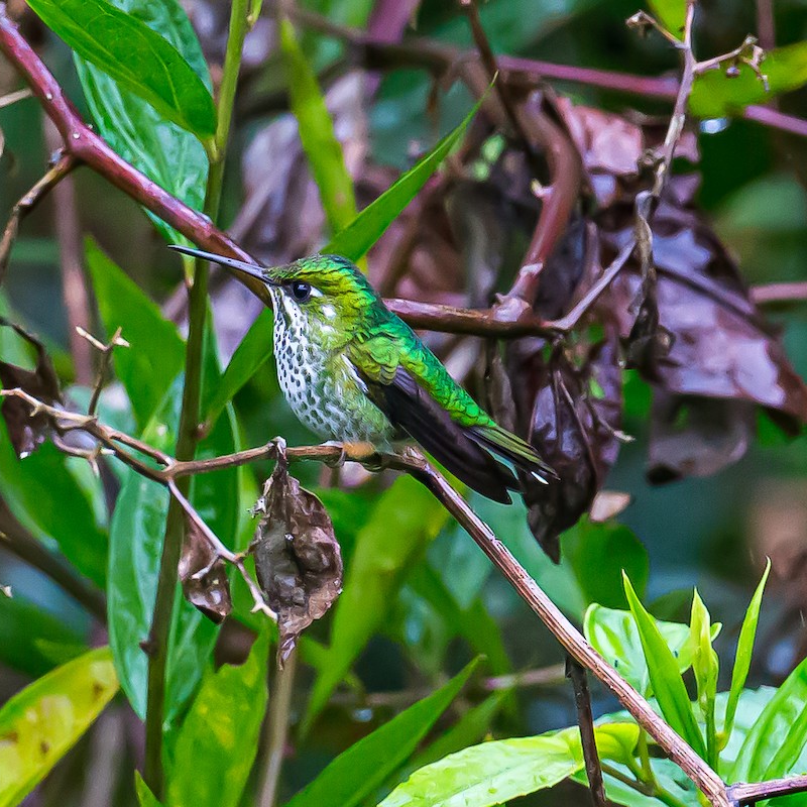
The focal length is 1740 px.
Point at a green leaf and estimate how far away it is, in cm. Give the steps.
Pixel: (143, 565)
Edge pixels: (141, 715), (178, 381)
Apparent size = sqrt((178 - 141)**2 + (715 - 381)**2) = 336 px
Actual size ~ 8.1 cm
Depth = focal length * actual size / apparent size = 1740 * 8.1 / 336 = 41.9 cm
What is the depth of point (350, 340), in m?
0.396
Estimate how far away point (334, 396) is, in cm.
39.0
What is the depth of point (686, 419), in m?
0.451
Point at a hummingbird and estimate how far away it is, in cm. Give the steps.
Pixel: (378, 376)
Edge pixels: (176, 249), (516, 489)
Apparent size = sqrt((516 - 176)**2 + (489 - 249)**2) = 416 px
Actual size ~ 9.4 cm
Depth = focal length * actual size / apparent size = 1740 * 9.4 / 416 = 39.3 cm
